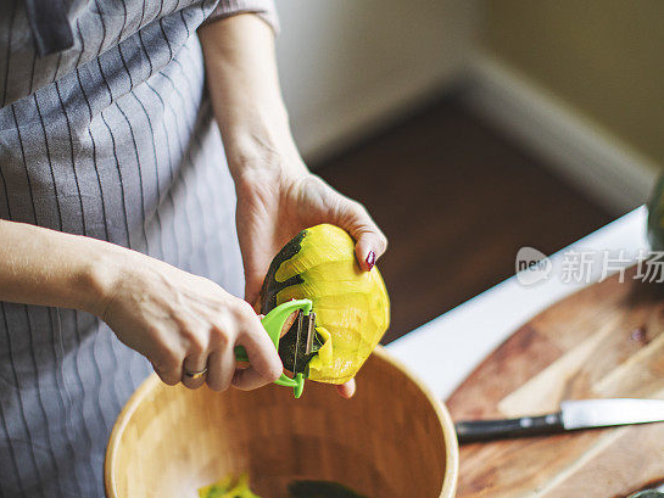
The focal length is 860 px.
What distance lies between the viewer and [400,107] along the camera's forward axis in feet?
9.09

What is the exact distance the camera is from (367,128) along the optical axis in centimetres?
273

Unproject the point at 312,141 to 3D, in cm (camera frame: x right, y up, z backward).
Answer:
(-6, 32, -261)

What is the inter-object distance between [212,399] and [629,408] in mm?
495

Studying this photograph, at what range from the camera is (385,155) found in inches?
106

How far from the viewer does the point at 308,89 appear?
2.48 m

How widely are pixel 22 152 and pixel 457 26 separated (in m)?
2.07

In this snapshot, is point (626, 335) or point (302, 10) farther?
point (302, 10)

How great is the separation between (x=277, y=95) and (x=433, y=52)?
171 cm

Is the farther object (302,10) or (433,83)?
(433,83)

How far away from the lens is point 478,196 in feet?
8.41

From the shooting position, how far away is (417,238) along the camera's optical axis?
8.08 feet

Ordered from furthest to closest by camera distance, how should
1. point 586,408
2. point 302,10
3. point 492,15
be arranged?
point 492,15
point 302,10
point 586,408

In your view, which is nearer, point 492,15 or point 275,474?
point 275,474

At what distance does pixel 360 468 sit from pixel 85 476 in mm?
380

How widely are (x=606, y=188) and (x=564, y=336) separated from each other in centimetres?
149

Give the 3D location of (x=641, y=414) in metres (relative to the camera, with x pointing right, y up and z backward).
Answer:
(0.37, -0.20, -1.03)

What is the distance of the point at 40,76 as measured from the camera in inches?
32.1

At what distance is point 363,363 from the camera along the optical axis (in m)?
0.95

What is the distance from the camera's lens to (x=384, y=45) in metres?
2.58

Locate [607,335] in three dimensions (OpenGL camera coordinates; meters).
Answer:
(0.36, -0.11, -1.14)

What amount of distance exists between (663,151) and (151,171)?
1.82 metres

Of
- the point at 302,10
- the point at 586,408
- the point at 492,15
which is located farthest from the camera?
the point at 492,15
